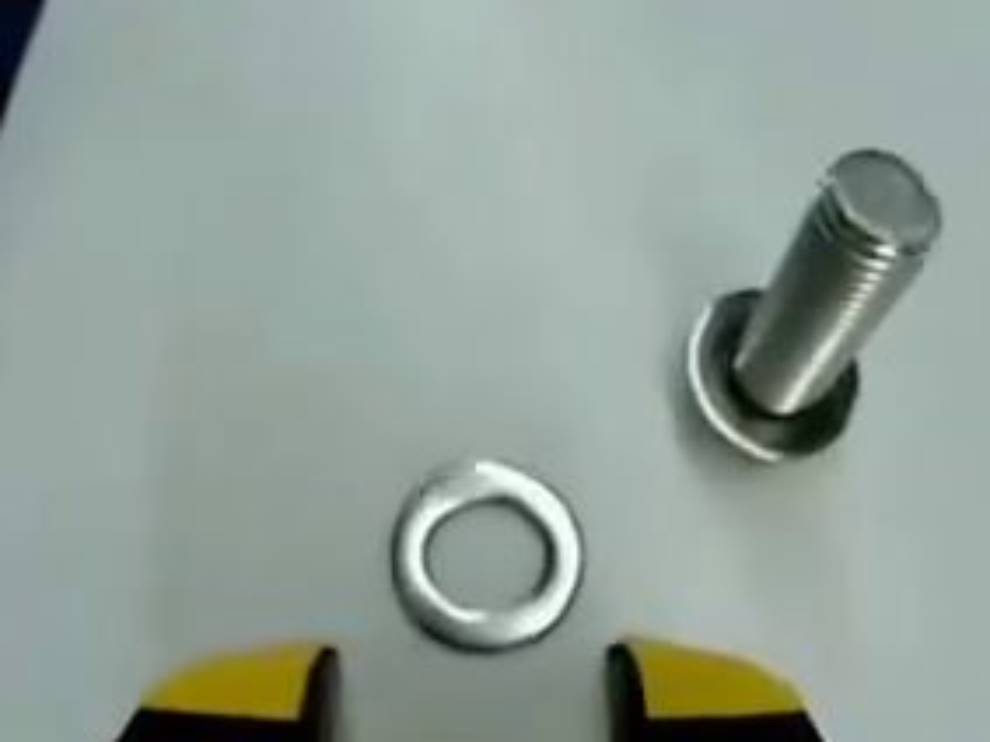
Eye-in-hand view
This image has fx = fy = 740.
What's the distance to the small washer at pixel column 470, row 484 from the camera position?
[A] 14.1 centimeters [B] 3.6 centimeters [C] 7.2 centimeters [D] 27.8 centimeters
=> [A]
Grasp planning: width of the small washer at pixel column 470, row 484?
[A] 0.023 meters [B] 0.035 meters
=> [B]
